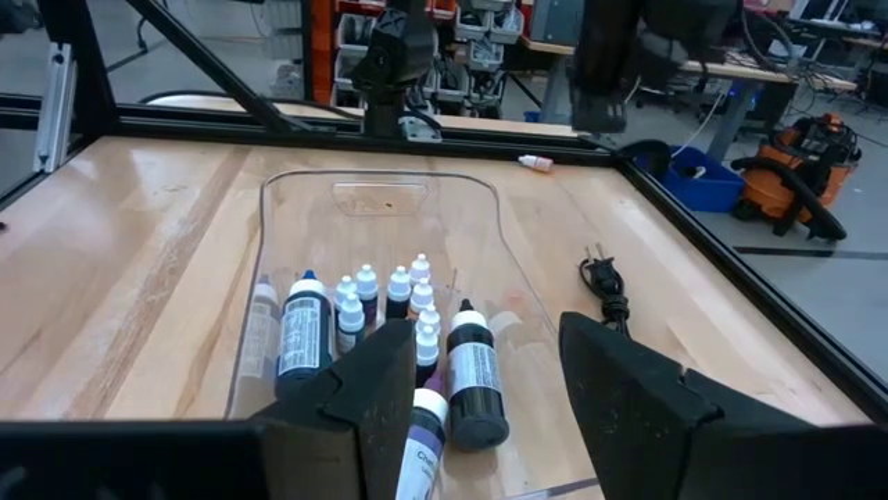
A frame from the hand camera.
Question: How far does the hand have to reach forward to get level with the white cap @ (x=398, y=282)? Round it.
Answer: about 20 cm

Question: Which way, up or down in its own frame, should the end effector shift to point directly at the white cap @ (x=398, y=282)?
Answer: down

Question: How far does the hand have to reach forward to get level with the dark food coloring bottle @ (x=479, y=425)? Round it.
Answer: about 10 cm

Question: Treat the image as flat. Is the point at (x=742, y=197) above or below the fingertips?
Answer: above

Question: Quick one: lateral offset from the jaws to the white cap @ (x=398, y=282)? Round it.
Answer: 4 cm left

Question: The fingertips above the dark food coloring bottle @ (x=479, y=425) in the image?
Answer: yes

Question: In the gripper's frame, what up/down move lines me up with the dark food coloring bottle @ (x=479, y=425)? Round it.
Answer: 12 cm down

